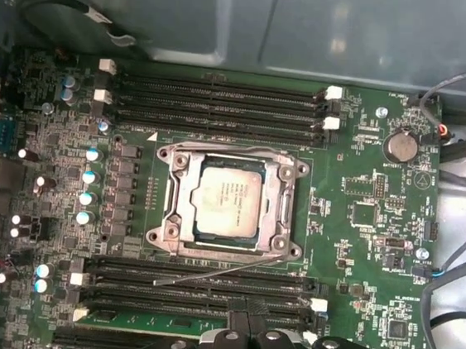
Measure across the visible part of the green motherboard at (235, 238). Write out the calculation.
Real span ≈ 26.2 cm
Opposite edges: (47, 219), (430, 258)
Span in pixels = sqrt((430 - 47)^2 + (258 - 219)^2) = 385 px
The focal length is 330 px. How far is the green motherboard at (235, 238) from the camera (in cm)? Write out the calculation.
Distance from the camera = focal length * real span / span in pixels = 330 * 26.2 / 385 = 22.5 cm
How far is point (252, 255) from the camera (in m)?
0.22
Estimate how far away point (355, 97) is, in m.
0.23
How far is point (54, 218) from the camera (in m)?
0.22
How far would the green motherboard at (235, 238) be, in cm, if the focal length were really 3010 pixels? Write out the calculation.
Distance from the camera = focal length * real span / span in pixels = 3010 * 26.2 / 385 = 204.8 cm
